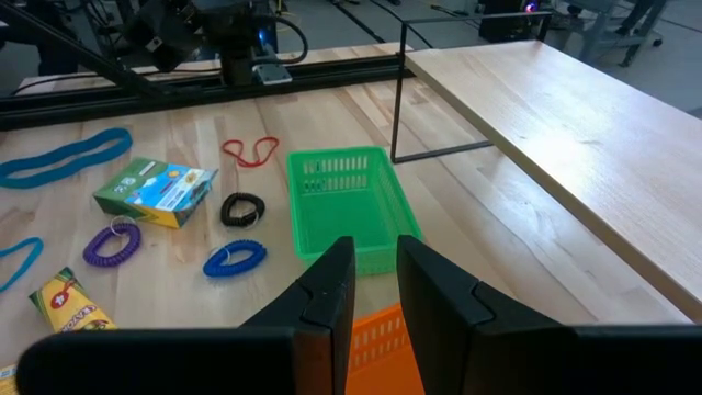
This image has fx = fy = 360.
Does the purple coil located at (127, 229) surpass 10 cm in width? no
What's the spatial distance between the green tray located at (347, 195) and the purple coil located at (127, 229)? My estimate is 24.2 cm.
